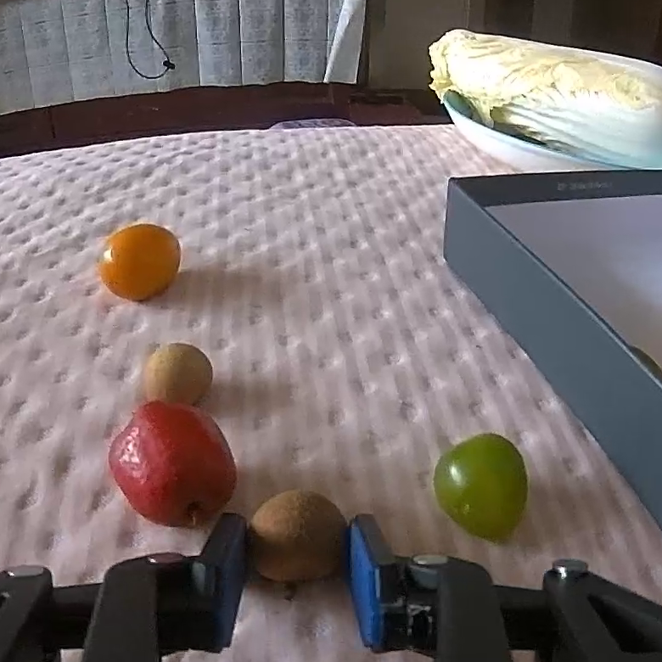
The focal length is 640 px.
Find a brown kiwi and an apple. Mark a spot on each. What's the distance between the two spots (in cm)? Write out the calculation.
Brown kiwi: pixel (297, 530), depth ≈ 15.3 cm
Apple: pixel (480, 484), depth ≈ 16.6 cm
Difference across the image ≈ 5.1 cm
Depth difference = 16.6 - 15.3 = 1.3 cm
Straight-line distance = sqrt(difference across the image^2 + depth difference^2) = sqrt(5.1^2 + 1.3^2) = 5.3 cm
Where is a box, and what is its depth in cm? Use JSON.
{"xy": [589, 265], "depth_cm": 28.7}
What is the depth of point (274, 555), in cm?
15.3
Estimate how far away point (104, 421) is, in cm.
21.3
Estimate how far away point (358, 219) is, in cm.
33.0
